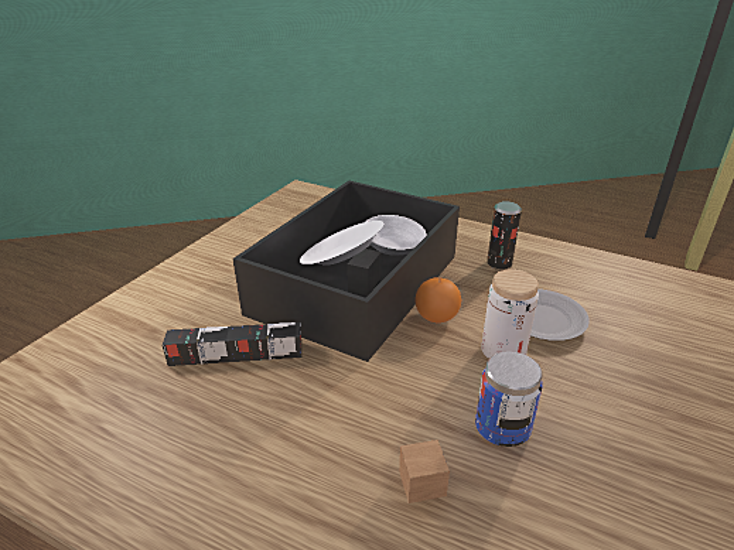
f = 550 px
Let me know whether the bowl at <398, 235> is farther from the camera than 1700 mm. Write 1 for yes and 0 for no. 0
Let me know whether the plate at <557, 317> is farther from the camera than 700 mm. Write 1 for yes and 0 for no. 1
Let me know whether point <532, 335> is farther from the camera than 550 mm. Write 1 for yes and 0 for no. 1
